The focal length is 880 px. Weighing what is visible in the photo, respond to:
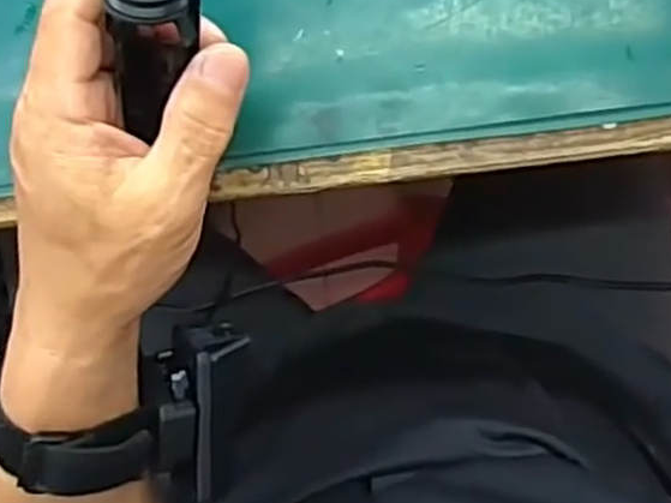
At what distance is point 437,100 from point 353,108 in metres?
0.035

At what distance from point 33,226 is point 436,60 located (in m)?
0.172

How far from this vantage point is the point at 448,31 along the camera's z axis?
359mm

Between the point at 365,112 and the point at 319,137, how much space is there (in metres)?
0.022

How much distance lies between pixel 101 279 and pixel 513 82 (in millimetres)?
181

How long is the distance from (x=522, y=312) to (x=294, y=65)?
11.52 inches

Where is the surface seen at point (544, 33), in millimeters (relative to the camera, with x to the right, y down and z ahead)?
(85, -90, 356)

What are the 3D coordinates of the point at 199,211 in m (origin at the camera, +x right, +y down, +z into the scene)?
(-0.048, -0.015, 0.308)

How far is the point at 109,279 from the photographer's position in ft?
1.000

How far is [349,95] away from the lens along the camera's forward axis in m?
0.366

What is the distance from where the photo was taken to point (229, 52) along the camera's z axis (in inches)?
11.82

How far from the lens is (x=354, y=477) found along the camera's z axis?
1.441 feet

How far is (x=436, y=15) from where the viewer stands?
1.178 feet

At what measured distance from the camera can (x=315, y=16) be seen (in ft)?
1.195

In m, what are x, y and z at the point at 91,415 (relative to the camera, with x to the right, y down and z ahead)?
(-0.092, 0.060, 0.337)

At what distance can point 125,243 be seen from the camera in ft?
0.986

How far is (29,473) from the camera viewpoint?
1.095 ft
